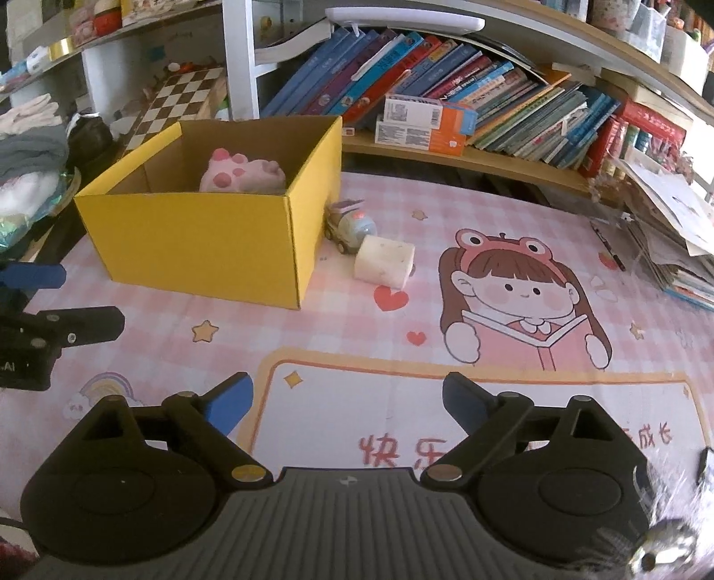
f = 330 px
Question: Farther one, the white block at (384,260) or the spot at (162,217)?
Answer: That's the white block at (384,260).

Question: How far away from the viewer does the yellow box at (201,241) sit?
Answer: Close to 259 millimetres.

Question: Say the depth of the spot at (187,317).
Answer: 295 millimetres.

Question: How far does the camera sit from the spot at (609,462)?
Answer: Close to 46 millimetres.

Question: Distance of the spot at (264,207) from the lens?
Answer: The spot at (264,207) sits about 227 millimetres away.

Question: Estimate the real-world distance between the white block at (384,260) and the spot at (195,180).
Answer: ~330 millimetres

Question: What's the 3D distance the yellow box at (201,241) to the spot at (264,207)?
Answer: Looks like 74 millimetres.

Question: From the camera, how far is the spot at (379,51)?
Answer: 421 millimetres, roughly.

